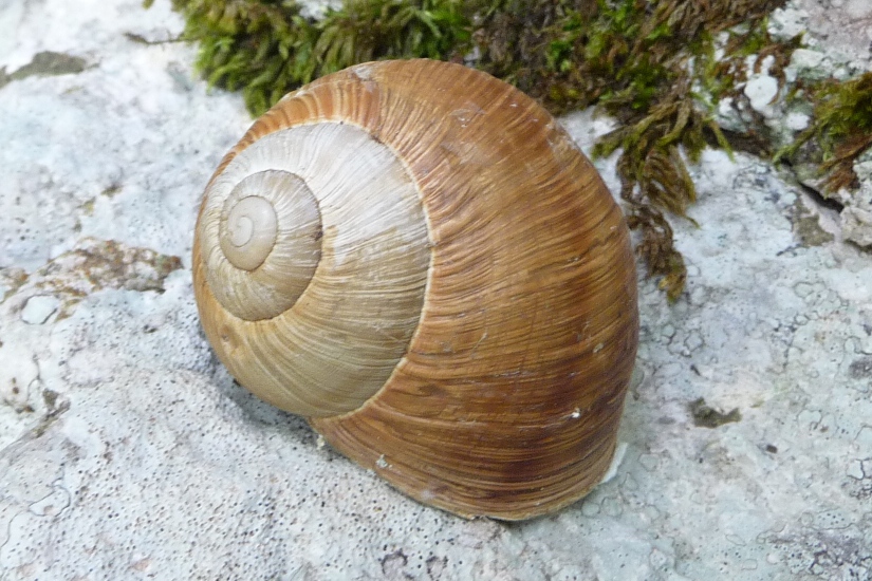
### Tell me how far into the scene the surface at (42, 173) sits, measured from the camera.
10.4 centimetres

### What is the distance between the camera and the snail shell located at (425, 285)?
7.7 centimetres

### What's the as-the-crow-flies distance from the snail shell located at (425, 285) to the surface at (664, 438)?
3.2 centimetres

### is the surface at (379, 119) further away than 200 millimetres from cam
no

